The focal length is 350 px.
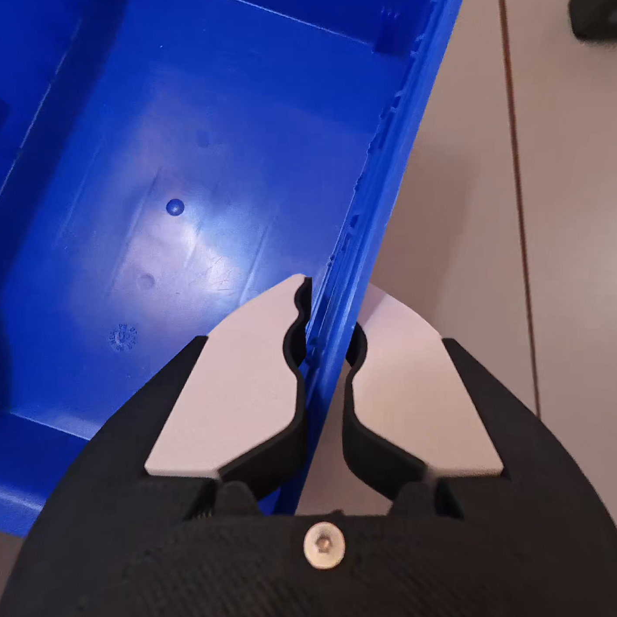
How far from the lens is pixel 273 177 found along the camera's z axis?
197 mm

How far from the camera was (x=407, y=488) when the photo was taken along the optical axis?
60 millimetres

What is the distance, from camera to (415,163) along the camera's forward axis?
295mm

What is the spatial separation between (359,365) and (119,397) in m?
0.16

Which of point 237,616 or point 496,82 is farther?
point 496,82

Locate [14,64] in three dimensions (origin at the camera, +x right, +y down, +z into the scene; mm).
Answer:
(-146, -122, 181)

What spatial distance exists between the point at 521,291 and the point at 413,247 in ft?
0.34

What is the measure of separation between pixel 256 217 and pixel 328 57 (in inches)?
4.06

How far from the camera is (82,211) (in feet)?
0.65

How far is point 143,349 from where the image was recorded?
7.68 inches

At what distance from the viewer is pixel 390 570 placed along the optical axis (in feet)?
0.16

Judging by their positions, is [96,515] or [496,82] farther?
[496,82]

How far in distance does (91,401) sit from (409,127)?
0.655 ft

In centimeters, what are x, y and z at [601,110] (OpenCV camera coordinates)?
(28.1, -18.9, 31.8)

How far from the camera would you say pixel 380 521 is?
0.05 metres

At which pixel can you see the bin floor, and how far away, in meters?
(177,198), 0.198 meters

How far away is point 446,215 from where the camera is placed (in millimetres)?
294
